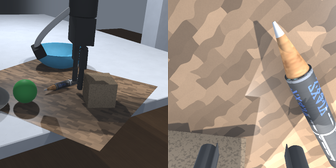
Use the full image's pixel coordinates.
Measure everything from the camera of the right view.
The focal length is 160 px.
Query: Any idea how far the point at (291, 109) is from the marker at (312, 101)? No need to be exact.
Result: Approx. 3 cm.
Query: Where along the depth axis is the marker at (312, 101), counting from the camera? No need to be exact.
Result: Approx. 10 cm.
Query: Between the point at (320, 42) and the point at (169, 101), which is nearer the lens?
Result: The point at (320, 42).
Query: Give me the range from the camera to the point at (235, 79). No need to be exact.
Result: Approx. 12 cm.
